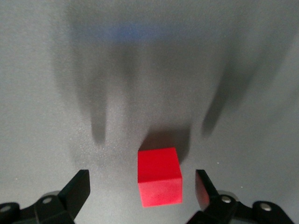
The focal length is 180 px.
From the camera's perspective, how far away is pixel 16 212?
97 mm

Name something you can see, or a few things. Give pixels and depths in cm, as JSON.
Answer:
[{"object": "red cube", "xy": [158, 176], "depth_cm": 13.8}]

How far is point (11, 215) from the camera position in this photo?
0.307 feet

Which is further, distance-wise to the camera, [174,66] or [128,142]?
[128,142]

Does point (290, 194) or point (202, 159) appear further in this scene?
point (290, 194)

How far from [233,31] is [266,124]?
0.091 m

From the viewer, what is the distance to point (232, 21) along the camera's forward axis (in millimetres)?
114

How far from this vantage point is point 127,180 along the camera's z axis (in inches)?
7.36

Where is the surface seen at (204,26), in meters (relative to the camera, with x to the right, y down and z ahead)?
(0.034, -0.055, 0.115)

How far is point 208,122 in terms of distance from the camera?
0.155 metres

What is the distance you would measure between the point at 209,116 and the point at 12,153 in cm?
17.6

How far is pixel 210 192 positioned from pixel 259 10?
0.119 meters

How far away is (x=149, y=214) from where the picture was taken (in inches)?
8.73

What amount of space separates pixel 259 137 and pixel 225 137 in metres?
0.033

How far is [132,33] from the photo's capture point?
115mm

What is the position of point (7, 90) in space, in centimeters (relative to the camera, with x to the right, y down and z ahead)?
(-10.4, -1.6, 13.0)

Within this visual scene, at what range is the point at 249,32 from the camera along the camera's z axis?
0.118 m

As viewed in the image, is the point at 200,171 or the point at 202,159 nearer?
the point at 200,171
